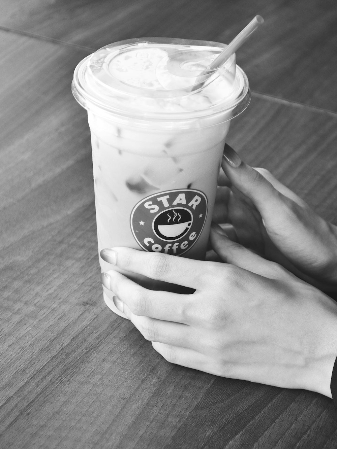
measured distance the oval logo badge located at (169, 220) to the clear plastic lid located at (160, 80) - 82 millimeters
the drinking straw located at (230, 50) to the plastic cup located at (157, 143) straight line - 65 millimeters
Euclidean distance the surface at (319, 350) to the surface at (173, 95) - 172 millimeters
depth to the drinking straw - 401 millimeters
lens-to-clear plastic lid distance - 415 millimeters
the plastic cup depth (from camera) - 401 millimeters
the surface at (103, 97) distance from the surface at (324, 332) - 187 millimeters
